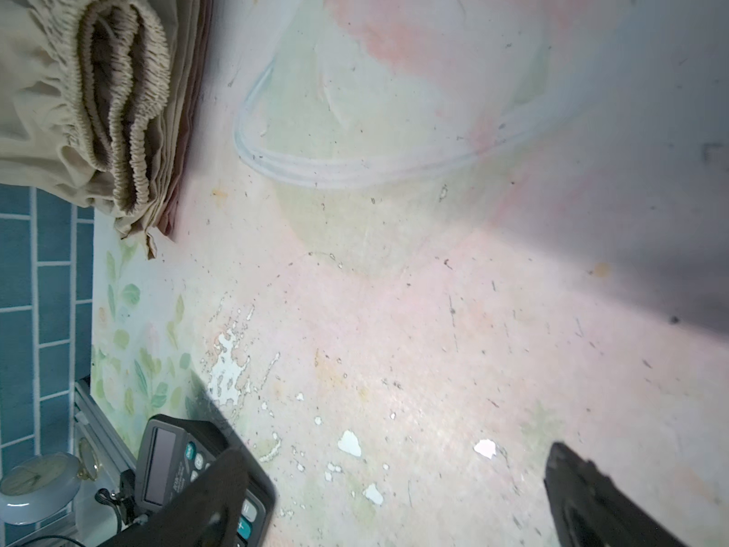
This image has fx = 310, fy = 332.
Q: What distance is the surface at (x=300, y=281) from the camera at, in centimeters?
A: 24.1
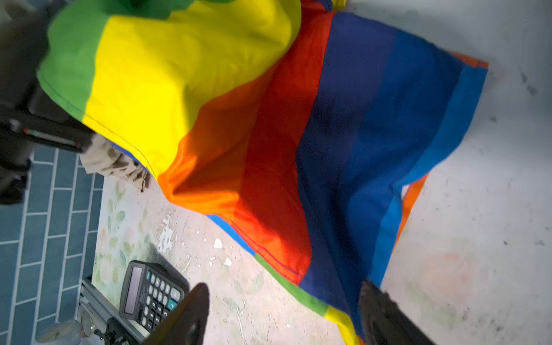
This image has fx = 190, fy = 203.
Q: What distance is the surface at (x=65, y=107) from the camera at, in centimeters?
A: 13.8
